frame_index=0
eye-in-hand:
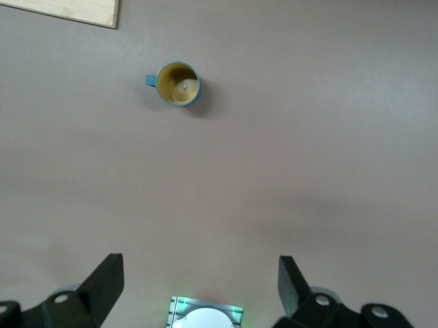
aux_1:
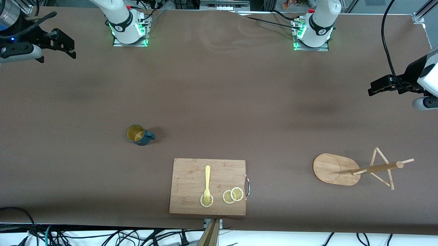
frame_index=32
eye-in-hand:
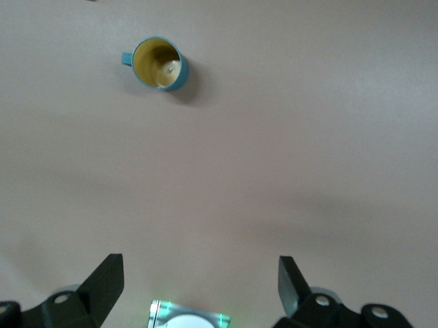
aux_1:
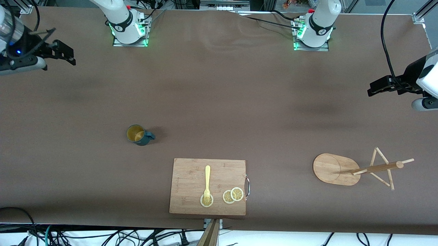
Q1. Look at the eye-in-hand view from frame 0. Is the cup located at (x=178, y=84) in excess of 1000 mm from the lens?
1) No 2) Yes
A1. 1

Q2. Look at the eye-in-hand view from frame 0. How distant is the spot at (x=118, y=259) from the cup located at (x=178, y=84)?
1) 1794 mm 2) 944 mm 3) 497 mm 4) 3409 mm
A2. 3

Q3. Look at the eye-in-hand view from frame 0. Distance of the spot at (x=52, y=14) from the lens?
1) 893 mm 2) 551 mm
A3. 2

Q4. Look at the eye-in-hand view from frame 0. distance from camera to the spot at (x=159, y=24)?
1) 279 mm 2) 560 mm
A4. 2

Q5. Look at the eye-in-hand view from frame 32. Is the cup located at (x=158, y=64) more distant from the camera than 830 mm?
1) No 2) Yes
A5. 1

